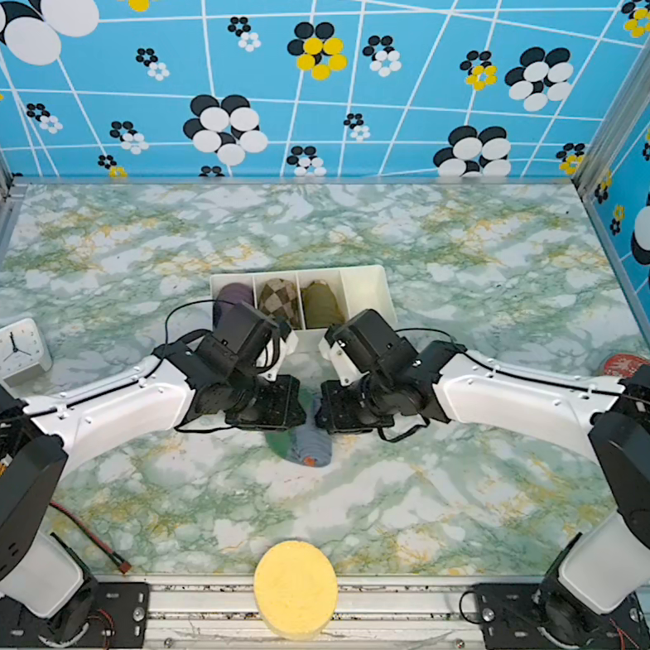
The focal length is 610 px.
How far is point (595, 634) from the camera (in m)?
0.68
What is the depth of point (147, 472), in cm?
87.0
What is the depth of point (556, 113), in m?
1.14
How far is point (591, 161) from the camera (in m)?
1.20
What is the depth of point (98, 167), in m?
1.25
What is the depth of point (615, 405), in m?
0.49
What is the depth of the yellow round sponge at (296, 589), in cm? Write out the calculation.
Physical span ≈ 10.2 cm
Edge pixels: (254, 589), (338, 589)
Span in pixels = 338 − 254 = 84 px
Depth = focal length × physical span / span in pixels = 610 × 10.2 / 84 = 74.1 cm
